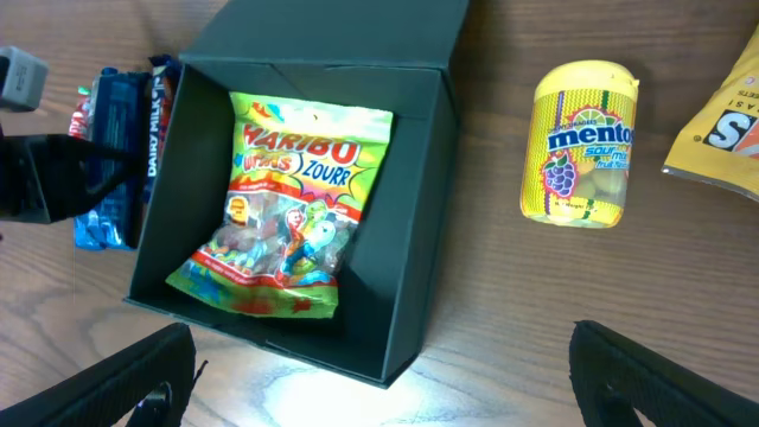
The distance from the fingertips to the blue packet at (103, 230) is 366mm.
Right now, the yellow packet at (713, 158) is 246mm from the gripper tips.
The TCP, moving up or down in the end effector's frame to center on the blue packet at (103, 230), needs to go 93mm down.
